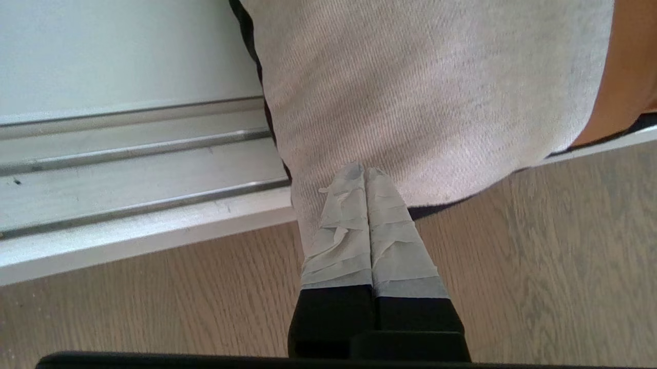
<question>Does the point at (626,221) lie beyond 700 mm of the camera? Return a boolean.</question>
<answer>False</answer>
<question>Which of these two is further from the camera: the point at (313,31), the point at (578,281)?</question>
<answer>The point at (578,281).</answer>
<question>By how much does the camera's distance to the point at (243,214) exceed its distance to the point at (442,133)? A rough figure will do.</question>
<answer>Around 105 mm.</answer>
<question>How far is the point at (462,89) from where the picture was taken? A rough figure will do.</question>
<answer>Around 155 mm.</answer>
<question>Estimate depth: the point at (41,77). A rough figure will do.</question>
<answer>Around 213 mm.</answer>
<question>Please give distance of the point at (578,281) from the point at (442,133). A rough figure will do.</question>
<answer>Around 455 mm.</answer>
